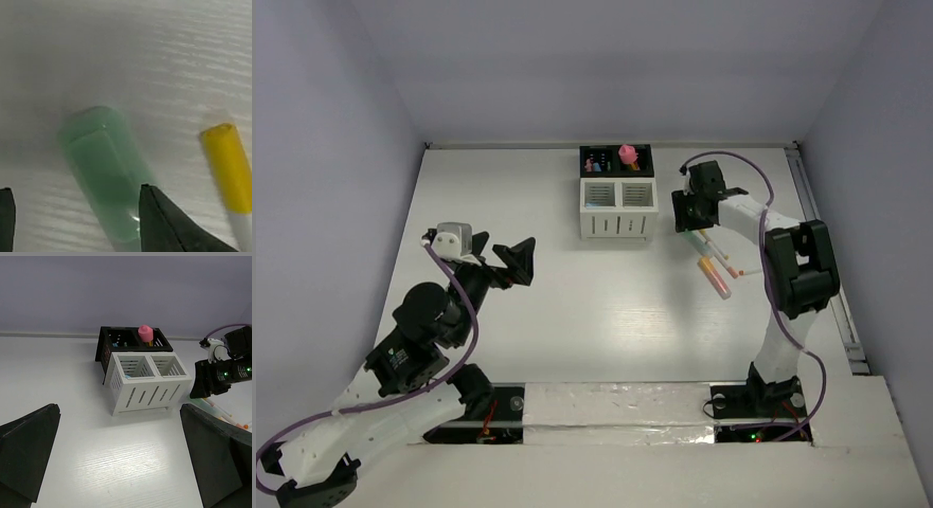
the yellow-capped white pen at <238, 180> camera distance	17 cm
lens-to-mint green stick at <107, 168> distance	16 cm
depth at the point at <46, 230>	18 cm
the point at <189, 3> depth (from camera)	16 cm
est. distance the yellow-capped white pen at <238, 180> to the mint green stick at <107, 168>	5 cm
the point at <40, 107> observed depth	17 cm
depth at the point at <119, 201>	17 cm
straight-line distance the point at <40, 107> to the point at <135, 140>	4 cm
